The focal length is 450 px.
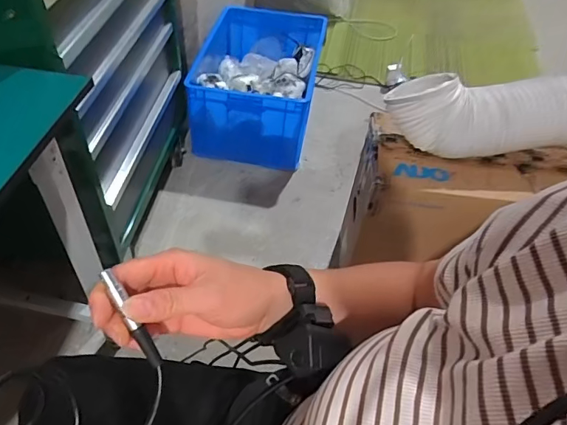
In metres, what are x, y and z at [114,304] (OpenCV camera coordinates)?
(-0.112, 0.060, 0.284)

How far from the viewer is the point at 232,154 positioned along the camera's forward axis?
1.643m

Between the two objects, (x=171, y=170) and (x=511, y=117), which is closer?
(x=511, y=117)

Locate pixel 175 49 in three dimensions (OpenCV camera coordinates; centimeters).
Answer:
(-35.0, -52.1, 139.8)

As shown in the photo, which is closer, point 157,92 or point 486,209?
point 486,209

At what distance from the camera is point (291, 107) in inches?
56.58

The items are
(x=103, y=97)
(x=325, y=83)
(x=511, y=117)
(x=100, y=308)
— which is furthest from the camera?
(x=325, y=83)

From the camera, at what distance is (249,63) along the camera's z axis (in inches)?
73.04

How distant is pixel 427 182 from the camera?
966mm

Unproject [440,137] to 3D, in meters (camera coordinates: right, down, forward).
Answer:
(0.315, -0.155, 0.967)

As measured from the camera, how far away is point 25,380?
893mm

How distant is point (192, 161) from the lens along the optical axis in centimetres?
166.4

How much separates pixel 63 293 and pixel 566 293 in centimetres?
110.8

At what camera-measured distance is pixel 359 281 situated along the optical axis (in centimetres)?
41.9

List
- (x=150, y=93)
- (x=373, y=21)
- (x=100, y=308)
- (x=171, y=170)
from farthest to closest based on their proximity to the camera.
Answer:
(x=373, y=21)
(x=171, y=170)
(x=150, y=93)
(x=100, y=308)

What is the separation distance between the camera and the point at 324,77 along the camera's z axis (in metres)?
2.050

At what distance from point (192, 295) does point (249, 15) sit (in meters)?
1.785

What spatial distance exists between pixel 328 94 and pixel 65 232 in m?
1.454

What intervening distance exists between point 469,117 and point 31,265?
3.554 ft

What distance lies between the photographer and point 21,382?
887 mm

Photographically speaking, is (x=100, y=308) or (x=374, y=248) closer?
(x=100, y=308)

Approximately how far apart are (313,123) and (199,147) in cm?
51.1

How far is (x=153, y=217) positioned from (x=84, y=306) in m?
0.457
